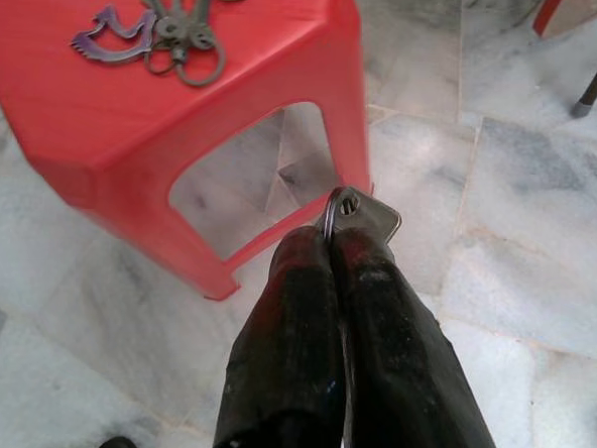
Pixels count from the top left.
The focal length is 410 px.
The camera is separated from the small silver key at <357, 215> by 0.121 m.
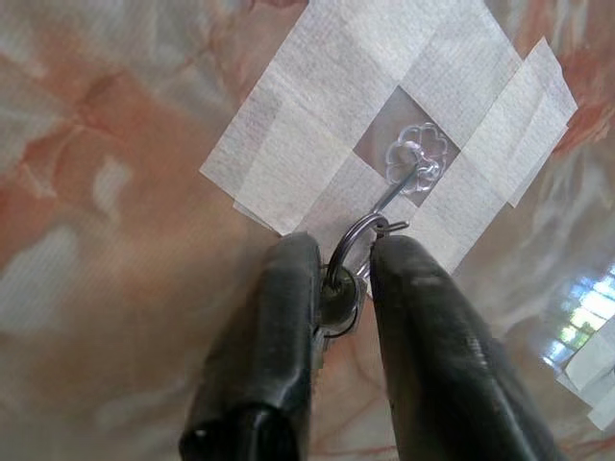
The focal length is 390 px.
The camera is separated from the surface at <202, 32> by 0.093 m.
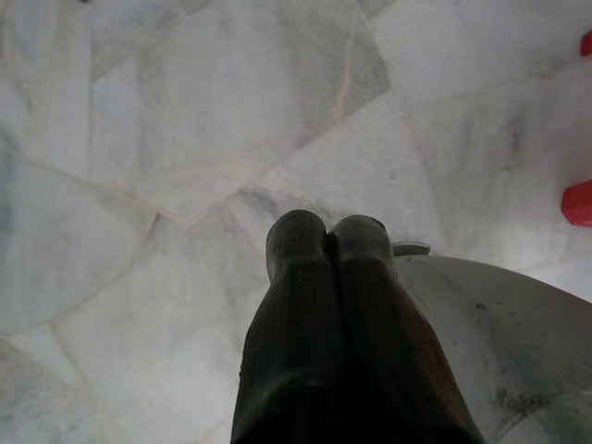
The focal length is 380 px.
The camera is separated from the marble floor at <185, 139> by 0.680 m.
